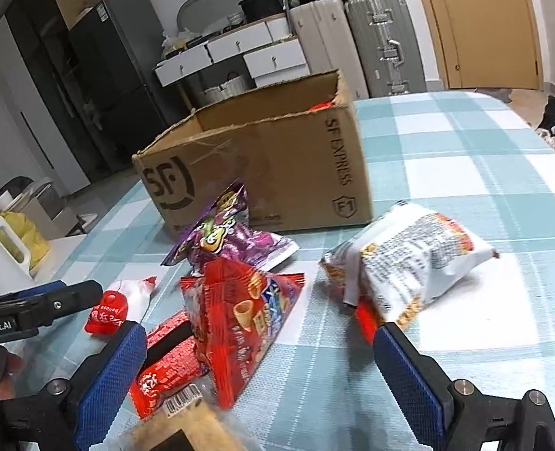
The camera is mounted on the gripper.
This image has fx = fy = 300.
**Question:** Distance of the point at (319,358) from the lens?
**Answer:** 16.4 cm

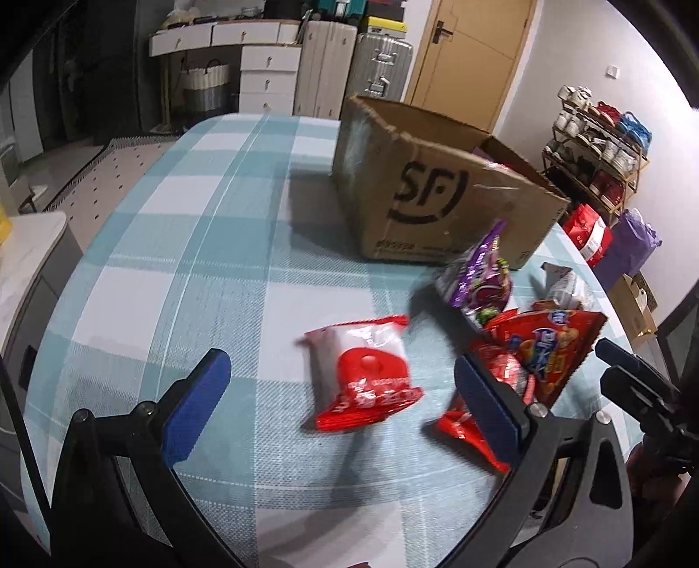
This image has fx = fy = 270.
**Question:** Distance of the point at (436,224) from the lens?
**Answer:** 22.3 cm

